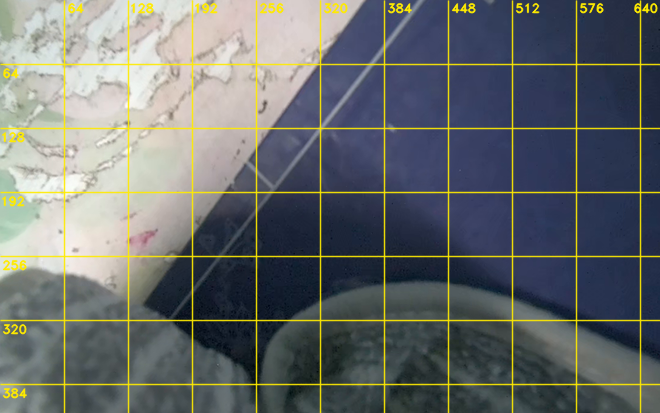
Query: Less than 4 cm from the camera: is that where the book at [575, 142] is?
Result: nope
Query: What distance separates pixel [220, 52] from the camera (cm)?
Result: 10.3 cm
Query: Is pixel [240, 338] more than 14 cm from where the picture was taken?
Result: nope
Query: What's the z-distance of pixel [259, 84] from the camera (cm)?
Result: 10.1 cm
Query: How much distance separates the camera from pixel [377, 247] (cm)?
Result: 9.6 cm
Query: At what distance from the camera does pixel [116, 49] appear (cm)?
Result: 10.8 cm
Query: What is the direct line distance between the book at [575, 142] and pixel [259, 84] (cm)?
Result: 6.9 cm
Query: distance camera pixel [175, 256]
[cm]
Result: 10.6 cm
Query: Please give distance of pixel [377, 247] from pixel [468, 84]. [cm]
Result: 3.7 cm
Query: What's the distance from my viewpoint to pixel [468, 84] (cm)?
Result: 9.3 cm
